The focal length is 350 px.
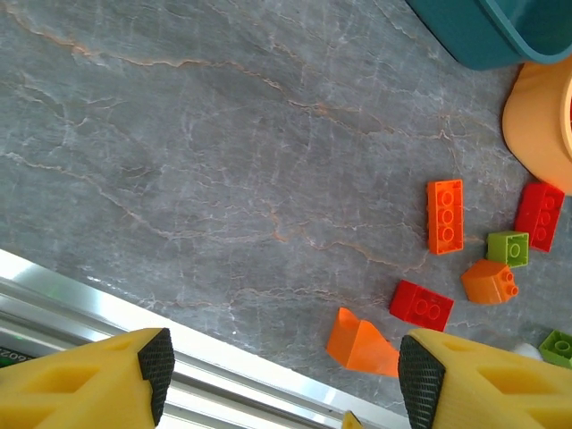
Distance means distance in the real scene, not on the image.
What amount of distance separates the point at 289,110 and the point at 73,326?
0.664ft

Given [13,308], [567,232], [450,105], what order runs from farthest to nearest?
[567,232]
[450,105]
[13,308]

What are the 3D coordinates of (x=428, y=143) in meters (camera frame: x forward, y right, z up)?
(0.309, 0.130, 0.063)

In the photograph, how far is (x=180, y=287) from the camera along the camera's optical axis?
0.780ft

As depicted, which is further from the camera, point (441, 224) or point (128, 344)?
point (441, 224)

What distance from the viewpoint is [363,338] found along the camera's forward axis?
0.857ft

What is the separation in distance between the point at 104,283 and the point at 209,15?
0.19m

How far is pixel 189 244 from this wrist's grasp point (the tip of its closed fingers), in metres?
0.16

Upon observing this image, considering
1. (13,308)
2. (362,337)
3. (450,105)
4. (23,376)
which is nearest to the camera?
(23,376)

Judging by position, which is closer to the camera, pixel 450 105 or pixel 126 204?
pixel 126 204

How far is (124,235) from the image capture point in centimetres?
22.2

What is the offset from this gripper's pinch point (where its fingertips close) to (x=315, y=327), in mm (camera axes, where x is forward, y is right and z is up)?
(187, 26, -55)

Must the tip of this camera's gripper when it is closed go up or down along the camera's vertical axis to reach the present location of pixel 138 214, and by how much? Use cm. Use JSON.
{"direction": "up", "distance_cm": 3.5}

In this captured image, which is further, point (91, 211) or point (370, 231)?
point (370, 231)

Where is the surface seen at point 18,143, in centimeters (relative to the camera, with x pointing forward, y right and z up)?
(19.6, -14.9, 4.1)

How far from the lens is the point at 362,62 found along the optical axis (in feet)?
0.91

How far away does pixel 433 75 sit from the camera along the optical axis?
30.4 centimetres

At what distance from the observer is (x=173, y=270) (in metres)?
0.23

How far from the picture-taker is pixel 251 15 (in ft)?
0.79

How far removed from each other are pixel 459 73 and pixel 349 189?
155 mm

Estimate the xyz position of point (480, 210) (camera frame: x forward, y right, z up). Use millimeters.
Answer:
(341, 194, 5)

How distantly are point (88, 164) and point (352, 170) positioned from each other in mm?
187

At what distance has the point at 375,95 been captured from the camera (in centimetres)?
28.4

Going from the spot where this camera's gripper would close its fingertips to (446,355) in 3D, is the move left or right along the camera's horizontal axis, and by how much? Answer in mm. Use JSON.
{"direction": "right", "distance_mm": 34}

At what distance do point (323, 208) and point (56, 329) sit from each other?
195 mm

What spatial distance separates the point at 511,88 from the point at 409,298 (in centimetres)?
23.5

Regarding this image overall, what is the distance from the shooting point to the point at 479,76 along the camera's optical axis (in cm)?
32.5
